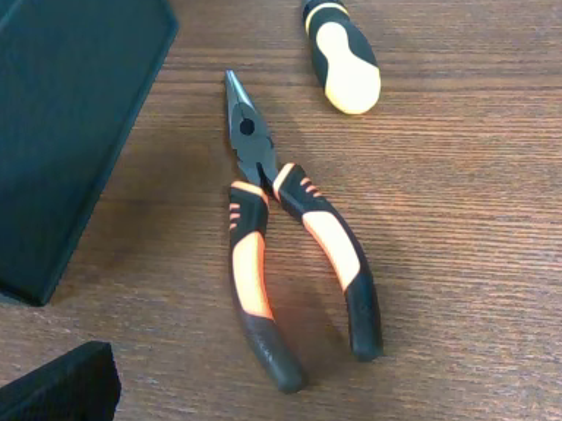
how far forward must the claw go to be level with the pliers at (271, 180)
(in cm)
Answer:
12.3 centimeters.
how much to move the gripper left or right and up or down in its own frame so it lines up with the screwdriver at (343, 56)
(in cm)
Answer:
Left: 0.1 centimeters; up: 3.8 centimeters.
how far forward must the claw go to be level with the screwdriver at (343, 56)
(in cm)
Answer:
15.7 centimeters.
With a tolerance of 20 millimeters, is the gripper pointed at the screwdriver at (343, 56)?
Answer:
No.
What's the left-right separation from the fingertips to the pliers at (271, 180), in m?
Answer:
Left: 0.033 meters.
